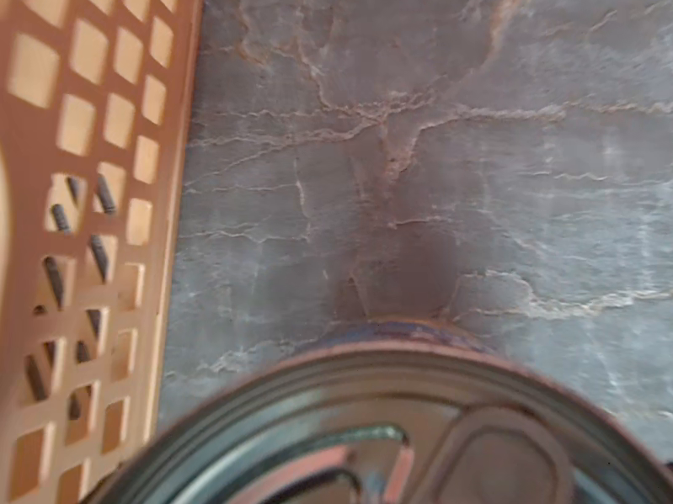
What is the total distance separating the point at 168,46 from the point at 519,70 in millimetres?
136

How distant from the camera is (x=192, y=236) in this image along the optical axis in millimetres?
231

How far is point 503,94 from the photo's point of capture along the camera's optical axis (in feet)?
0.711

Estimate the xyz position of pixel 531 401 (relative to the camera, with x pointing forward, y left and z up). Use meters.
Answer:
(0.065, -0.023, -0.016)

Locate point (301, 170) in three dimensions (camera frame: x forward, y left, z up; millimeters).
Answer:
(226, 13, 31)

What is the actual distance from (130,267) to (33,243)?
0.175 ft

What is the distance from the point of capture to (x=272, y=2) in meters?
0.232

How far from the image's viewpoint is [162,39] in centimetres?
20.7

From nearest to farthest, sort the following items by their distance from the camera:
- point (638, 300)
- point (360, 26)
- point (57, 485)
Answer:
point (57, 485) → point (638, 300) → point (360, 26)

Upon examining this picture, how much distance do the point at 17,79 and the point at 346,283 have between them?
0.409 ft

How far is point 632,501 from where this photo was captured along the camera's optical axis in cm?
6.4

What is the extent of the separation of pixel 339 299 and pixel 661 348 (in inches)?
4.74

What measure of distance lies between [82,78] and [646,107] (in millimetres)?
199

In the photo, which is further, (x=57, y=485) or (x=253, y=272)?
(x=253, y=272)

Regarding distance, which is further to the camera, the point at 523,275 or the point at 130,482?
the point at 523,275

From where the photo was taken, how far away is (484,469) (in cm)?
6.6

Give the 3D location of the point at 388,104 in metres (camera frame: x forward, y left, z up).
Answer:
(0.223, -0.022, 0.056)

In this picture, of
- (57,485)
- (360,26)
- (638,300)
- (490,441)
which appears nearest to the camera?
(490,441)

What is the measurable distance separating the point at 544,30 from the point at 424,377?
0.194m

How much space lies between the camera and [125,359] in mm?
205

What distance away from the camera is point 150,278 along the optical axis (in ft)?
0.708

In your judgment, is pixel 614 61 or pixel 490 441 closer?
pixel 490 441

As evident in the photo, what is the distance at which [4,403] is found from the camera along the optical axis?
14.7 cm
